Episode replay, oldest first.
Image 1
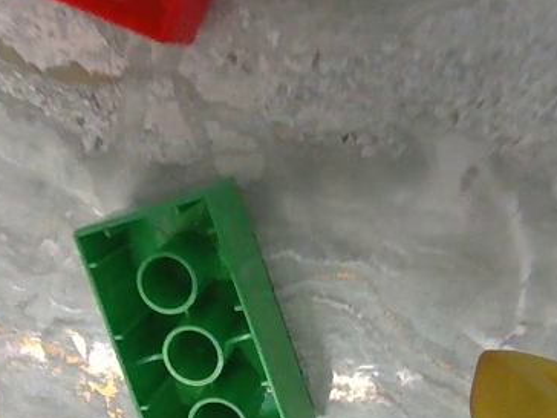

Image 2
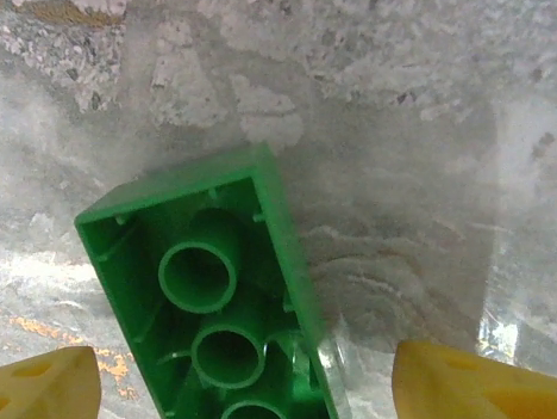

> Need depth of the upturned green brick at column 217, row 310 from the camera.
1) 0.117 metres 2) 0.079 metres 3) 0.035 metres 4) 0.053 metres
2) 0.079 metres
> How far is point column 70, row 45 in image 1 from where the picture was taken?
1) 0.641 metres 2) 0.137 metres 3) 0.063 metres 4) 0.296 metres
2) 0.137 metres
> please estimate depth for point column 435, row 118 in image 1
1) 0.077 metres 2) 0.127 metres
2) 0.127 metres
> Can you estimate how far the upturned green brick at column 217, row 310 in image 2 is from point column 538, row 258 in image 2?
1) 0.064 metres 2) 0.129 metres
1) 0.064 metres
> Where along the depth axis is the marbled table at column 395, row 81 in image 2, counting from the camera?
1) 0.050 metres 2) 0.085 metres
2) 0.085 metres
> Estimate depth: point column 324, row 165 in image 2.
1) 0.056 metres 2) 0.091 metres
2) 0.091 metres
